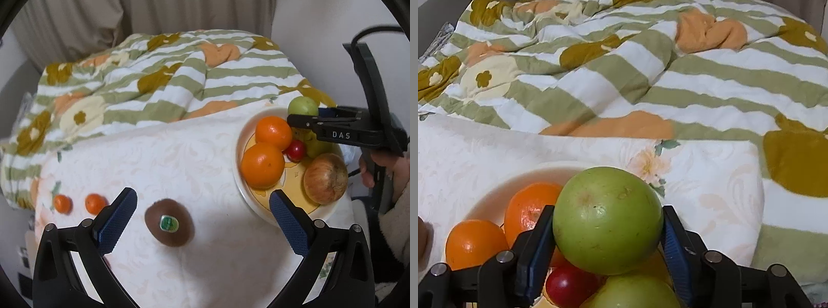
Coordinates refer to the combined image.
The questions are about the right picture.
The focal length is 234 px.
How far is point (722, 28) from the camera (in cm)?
52.8
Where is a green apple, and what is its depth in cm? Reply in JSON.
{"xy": [607, 221], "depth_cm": 8.7}
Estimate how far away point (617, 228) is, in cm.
8.6
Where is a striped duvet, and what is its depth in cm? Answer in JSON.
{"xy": [644, 64], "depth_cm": 50.7}
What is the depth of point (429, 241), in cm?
19.7
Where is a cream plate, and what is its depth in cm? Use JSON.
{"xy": [501, 194], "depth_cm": 17.2}
